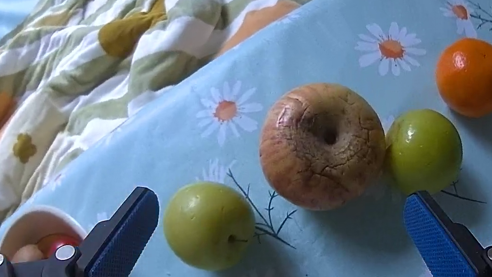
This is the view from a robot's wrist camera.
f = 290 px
- To grab the wrinkled brown apple at (321, 145) from the side while staying clear of the green apple at (208, 225), approach from its right or left side, camera's view?
= right
- Someone faces the lens and wants the wrinkled brown apple at (321, 145). Starting from the orange at (472, 76), which way should they reach, their left or right?
= right
- If this photo were mirrored by mistake, on which side of the orange at (472, 76) would the green apple at (208, 225) appear, left or right?
= right
